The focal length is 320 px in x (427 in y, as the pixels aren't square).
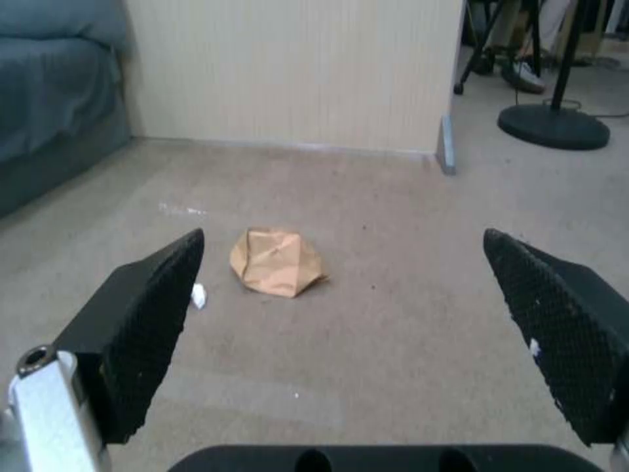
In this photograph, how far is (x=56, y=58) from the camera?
0.972 metres

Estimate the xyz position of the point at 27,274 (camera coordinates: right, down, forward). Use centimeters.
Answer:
(-64.4, 5.8, 71.5)

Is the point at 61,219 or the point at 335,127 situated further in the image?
the point at 335,127

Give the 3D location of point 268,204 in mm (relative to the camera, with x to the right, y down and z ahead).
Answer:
(-131, -72, 886)

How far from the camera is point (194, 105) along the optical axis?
1253 millimetres

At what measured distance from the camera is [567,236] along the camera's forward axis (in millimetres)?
721

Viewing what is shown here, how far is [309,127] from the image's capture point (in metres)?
1.198

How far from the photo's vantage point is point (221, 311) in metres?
0.591

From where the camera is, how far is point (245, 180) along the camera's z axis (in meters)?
1.014

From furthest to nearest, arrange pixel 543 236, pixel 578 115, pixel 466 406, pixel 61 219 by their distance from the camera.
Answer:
pixel 578 115
pixel 61 219
pixel 543 236
pixel 466 406

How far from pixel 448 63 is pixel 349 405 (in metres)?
0.902

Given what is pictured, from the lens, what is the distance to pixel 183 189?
984 millimetres

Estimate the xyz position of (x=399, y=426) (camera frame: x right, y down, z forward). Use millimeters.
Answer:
(109, 184, 421)

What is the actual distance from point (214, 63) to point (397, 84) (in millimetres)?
655

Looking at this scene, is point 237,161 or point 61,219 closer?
point 61,219

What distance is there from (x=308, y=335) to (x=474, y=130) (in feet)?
3.747

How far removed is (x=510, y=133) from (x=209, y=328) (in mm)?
1293

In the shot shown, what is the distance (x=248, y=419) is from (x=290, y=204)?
50.6 centimetres

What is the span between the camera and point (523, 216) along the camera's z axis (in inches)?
31.18

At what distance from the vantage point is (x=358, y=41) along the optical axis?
1041mm

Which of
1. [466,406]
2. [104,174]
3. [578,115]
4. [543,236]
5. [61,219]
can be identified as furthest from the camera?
[578,115]

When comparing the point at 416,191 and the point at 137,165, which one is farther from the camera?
the point at 137,165

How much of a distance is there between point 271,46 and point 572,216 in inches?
37.76
